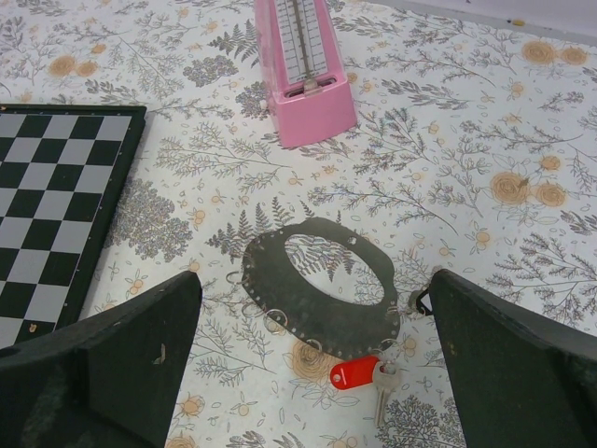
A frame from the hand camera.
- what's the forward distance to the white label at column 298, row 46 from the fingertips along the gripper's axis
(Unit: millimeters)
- 293 mm
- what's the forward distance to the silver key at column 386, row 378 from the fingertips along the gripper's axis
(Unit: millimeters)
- 44 mm
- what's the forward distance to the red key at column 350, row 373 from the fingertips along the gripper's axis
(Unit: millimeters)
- 48 mm
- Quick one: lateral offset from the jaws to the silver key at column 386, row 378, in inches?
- Right by 2.4 in
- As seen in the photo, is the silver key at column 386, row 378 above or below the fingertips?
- Below
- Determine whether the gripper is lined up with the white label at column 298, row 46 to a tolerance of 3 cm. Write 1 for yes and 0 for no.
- 0
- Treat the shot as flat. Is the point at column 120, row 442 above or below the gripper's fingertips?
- Below
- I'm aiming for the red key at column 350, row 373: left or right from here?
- Right
